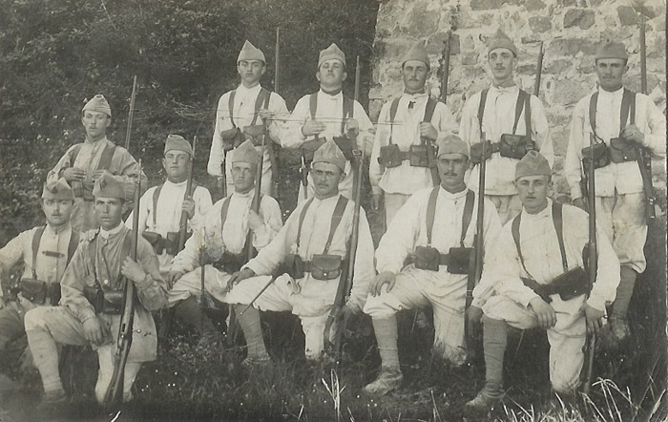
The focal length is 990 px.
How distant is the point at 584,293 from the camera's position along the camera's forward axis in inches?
273

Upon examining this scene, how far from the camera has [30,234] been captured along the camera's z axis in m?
7.32

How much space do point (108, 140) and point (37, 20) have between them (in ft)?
3.47

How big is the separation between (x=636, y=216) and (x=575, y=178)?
505 mm

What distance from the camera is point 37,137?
293 inches

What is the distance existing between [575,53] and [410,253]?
1.92 metres

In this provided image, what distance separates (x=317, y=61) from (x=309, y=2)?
0.45m

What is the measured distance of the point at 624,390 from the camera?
6961 millimetres

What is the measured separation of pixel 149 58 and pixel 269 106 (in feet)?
3.27

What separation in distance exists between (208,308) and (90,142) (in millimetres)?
1541

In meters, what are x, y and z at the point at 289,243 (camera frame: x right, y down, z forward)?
(-0.32, 0.24, 7.24)

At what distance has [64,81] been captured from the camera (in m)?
7.48

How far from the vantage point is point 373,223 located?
733 cm

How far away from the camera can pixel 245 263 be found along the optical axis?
7.28 m

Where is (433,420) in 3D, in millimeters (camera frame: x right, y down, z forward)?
(710, 1492, 7047)

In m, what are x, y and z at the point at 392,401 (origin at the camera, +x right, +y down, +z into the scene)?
(0.42, 1.37, 7.11)

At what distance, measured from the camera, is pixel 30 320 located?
7.23 m

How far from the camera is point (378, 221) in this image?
7324 mm
